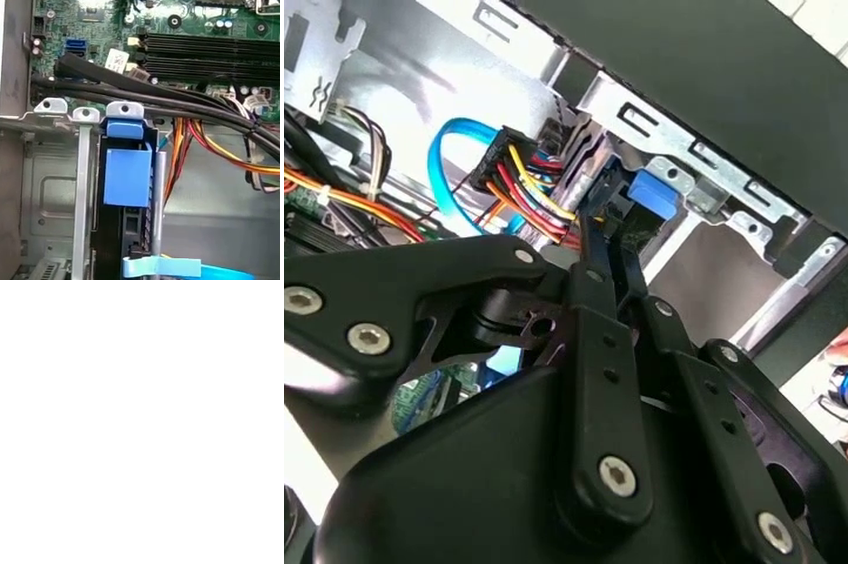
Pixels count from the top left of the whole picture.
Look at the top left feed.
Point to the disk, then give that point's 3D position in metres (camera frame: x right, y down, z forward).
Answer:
[133,227], at (-0.003, 0.043, 0.173)

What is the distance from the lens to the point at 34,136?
1.034 feet

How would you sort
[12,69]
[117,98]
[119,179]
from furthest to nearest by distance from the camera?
1. [12,69]
2. [117,98]
3. [119,179]

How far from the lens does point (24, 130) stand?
29.1cm

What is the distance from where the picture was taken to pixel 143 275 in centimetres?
15.7

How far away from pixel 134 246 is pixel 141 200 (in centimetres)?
2.3

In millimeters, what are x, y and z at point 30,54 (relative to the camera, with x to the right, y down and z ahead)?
(-93, -72, 302)

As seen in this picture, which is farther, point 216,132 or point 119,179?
point 216,132

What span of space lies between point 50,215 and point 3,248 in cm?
7.3

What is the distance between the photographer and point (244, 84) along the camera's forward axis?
31.1cm

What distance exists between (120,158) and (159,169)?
0.023m

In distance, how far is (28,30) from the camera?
297mm

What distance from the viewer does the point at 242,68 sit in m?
0.311

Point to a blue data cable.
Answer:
(194, 273)

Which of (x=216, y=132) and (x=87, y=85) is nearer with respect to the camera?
(x=87, y=85)

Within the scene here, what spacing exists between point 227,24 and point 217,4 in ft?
0.064

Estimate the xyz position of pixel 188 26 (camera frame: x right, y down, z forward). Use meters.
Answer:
(0.040, -0.096, 0.315)

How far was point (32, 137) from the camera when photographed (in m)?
0.315

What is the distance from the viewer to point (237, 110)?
0.276 m
